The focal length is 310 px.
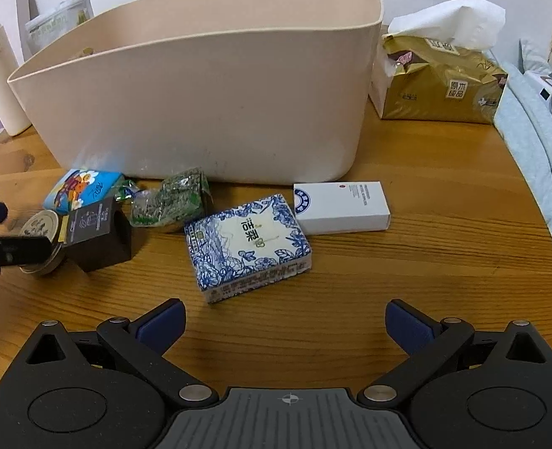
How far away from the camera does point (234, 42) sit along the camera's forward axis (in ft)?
0.416

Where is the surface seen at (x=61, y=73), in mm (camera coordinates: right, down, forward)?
(-135, -94, 145)

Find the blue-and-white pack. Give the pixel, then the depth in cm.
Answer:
[249,247], 16.9 cm

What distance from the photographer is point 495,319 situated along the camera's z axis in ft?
0.494

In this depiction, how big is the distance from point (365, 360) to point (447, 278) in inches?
2.93

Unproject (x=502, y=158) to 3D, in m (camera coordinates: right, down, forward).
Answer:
(0.214, -0.064, 0.237)

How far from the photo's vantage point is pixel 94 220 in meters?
0.178

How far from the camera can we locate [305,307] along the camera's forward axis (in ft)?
0.554

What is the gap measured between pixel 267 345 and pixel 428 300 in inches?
3.78

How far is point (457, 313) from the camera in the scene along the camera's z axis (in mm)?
157

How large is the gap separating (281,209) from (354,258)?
5.3cm

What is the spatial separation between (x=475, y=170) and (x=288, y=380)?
0.736 ft

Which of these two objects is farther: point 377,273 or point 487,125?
point 487,125

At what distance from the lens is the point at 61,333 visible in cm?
7.3

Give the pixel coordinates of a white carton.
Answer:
(341,207)

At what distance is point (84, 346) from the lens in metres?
0.075

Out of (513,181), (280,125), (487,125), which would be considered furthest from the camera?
(487,125)

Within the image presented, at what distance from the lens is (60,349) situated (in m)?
0.066
